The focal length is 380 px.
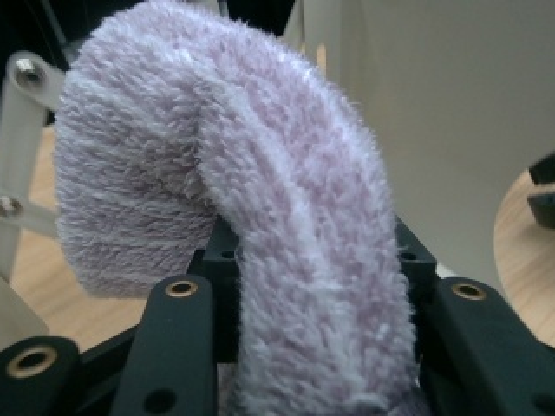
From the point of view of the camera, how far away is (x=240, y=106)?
8.6cm

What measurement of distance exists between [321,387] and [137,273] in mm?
80

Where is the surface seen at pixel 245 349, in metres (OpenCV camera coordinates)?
(-0.006, 0.027, 0.071)

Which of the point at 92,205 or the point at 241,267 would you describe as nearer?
the point at 241,267

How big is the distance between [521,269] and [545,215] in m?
0.036

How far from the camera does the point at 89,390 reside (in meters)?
0.061

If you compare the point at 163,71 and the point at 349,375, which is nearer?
the point at 349,375

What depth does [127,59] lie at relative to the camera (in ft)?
0.309

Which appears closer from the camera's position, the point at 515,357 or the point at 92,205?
the point at 515,357

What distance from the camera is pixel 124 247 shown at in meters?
0.120

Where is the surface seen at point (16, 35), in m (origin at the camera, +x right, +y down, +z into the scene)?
(-0.914, -0.605, 1.280)

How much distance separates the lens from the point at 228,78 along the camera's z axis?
0.088 m

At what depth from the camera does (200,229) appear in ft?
0.388

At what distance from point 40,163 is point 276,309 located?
383 mm

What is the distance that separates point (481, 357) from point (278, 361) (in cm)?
3.2

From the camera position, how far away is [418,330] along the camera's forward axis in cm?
7.6

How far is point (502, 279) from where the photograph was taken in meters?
0.221

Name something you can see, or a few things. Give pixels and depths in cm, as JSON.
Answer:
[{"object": "sock", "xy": [245, 189], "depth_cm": 8.1}]
